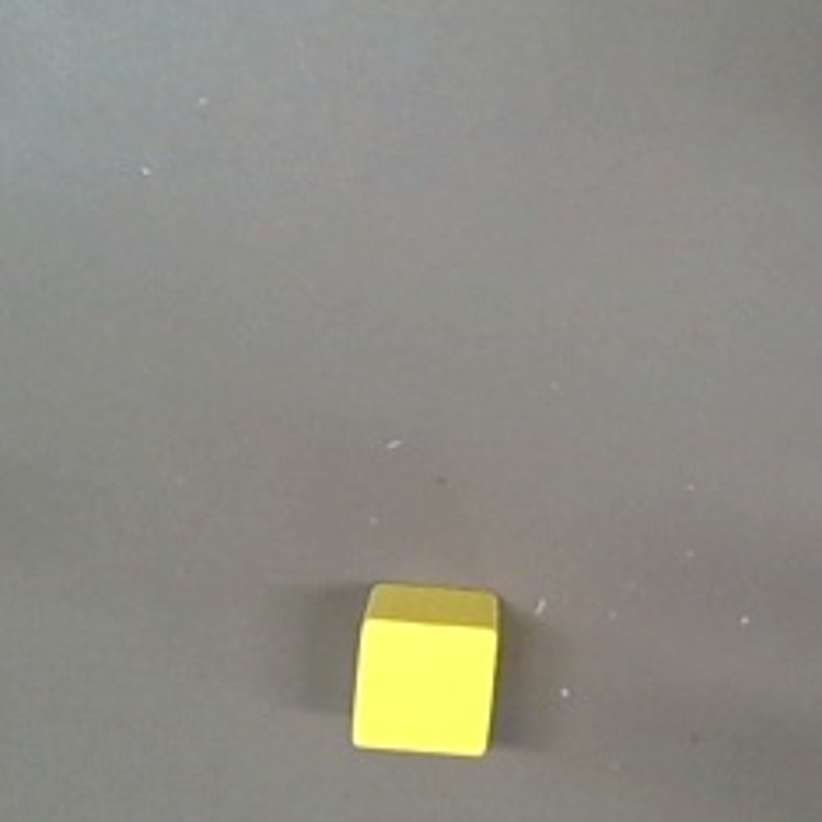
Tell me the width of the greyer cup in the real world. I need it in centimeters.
I don't see the greyer cup anywhere in the frame.

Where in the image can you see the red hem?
I'd need a view that shows the red hem, and this one doesn't.

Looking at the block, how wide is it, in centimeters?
It measures about 5.2 centimetres.

